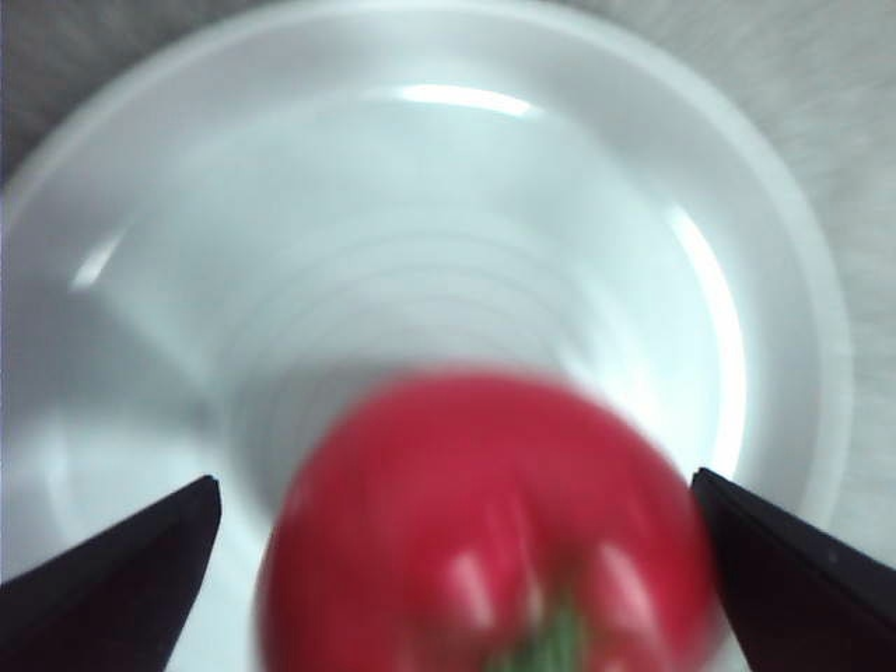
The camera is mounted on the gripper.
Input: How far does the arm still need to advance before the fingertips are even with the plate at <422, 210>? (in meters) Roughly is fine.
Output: 0.03 meters
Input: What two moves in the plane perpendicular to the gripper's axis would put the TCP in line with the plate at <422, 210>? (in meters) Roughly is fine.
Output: 0.01 meters to the left and 0.05 meters up
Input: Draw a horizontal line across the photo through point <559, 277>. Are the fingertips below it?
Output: yes
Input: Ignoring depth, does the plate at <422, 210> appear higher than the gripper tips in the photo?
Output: yes
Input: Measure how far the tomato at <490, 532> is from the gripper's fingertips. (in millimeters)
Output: 21 millimeters
